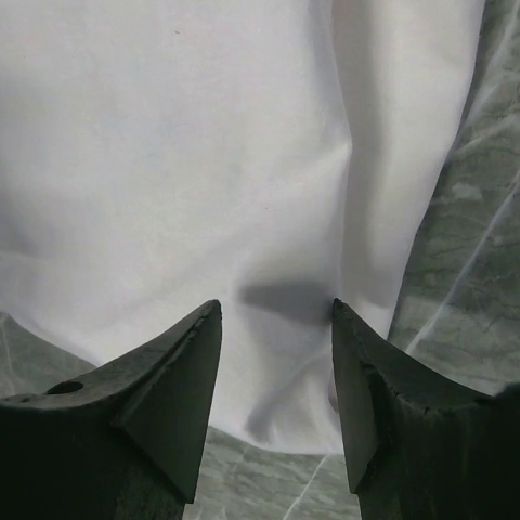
Is the gripper pointing at the white cloth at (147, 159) tightly enough, meaning within 3.6cm? Yes or no?
no
With 9cm more along my pointing direction, would I still be short of the white cloth? Yes or no?
no
